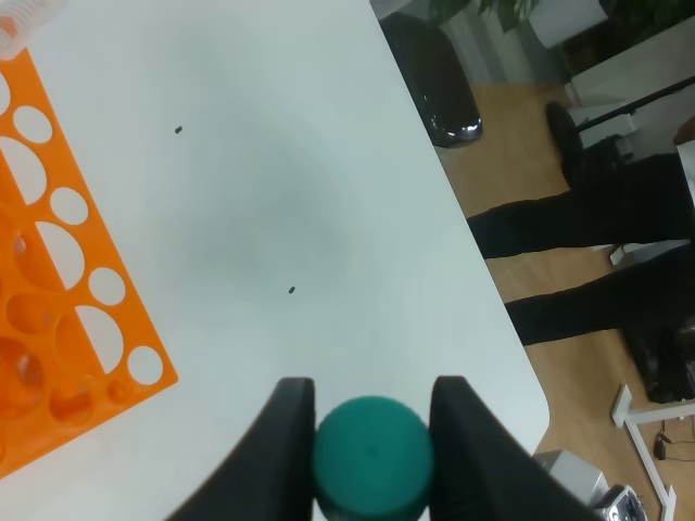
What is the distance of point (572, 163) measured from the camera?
372.8 cm

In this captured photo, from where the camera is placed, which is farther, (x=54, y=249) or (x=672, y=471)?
(x=672, y=471)

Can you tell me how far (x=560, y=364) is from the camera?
8.830ft

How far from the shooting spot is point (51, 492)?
277 mm

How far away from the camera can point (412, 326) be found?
21.18 inches

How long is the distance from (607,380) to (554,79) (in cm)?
196.1

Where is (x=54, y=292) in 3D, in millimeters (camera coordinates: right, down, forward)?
(-111, 10, 248)

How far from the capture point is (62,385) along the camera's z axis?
238 mm

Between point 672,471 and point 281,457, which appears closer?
point 281,457

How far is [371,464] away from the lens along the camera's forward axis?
0.346 ft

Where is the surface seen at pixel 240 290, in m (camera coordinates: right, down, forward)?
(-0.069, 0.016, 0.400)

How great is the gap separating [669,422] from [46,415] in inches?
152.99

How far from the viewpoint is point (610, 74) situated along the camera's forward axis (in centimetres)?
393.2

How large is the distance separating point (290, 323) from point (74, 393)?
195 millimetres

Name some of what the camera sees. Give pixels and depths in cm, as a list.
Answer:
- teal cap [373,457]: 10.6 cm

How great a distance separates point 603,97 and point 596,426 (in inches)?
81.80

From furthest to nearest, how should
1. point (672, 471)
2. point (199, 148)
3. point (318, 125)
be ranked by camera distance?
1. point (672, 471)
2. point (318, 125)
3. point (199, 148)

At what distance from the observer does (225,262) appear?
0.398 metres
